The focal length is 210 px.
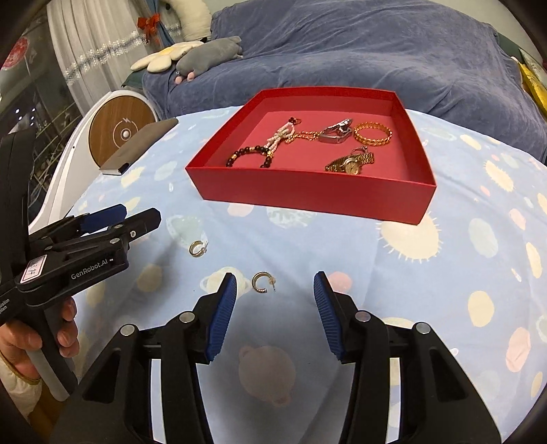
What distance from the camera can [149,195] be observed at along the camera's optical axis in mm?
283

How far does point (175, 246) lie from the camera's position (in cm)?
20.8

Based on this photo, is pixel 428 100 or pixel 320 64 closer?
pixel 428 100

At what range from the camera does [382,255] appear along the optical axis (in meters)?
0.16

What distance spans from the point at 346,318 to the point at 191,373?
2.43 inches

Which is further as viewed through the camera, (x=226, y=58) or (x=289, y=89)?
(x=226, y=58)

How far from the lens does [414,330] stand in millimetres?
62

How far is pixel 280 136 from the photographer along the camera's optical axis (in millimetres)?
281

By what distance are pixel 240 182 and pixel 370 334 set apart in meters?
0.17

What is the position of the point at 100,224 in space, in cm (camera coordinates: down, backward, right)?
(0.3, -16.3, -17.9)

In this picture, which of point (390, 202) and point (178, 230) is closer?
point (390, 202)

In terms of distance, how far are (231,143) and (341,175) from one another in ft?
0.60

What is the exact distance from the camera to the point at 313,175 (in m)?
0.16

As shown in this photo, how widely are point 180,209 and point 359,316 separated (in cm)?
23.3

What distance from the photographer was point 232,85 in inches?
31.25

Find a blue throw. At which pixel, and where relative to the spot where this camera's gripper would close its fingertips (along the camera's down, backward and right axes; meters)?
(342, 51), offset (-0.845, -0.587, 0.326)

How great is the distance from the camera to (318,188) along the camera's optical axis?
0.570 ft

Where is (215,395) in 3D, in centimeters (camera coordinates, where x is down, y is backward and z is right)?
(12.7, -11.1, -4.3)
